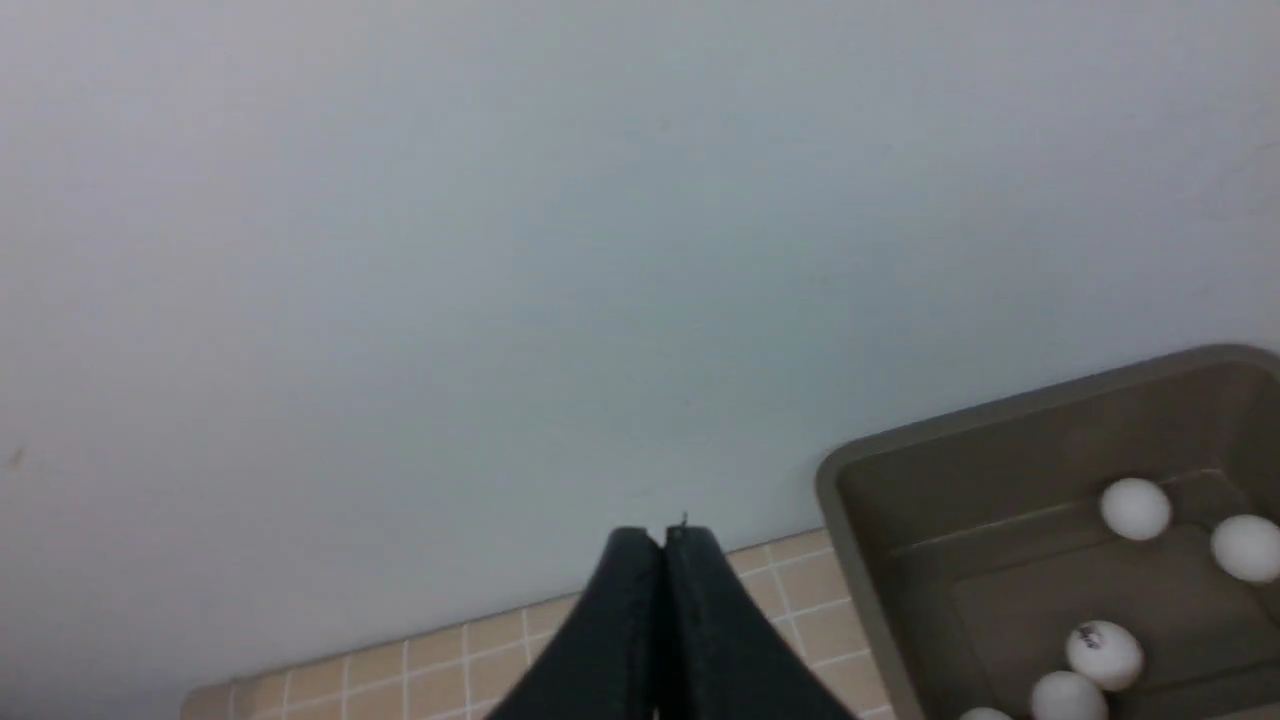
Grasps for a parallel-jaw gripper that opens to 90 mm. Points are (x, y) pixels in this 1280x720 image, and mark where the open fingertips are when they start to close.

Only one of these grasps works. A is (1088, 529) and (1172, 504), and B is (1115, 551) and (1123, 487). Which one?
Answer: A

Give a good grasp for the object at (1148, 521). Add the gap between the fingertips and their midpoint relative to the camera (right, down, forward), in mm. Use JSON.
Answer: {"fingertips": [[1090, 530], [1176, 513]], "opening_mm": 54, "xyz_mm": [322, 100, 598]}

